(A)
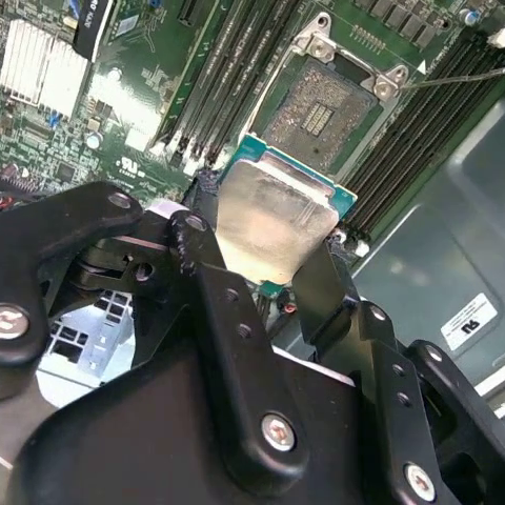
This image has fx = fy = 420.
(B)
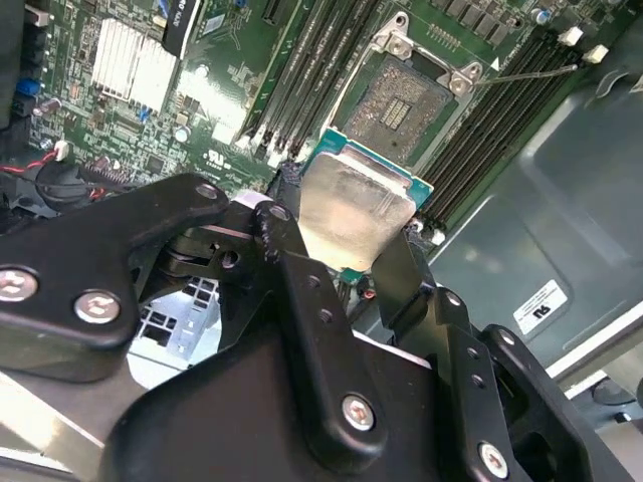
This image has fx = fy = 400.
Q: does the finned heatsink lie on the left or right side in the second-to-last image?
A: left
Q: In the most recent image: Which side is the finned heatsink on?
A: left
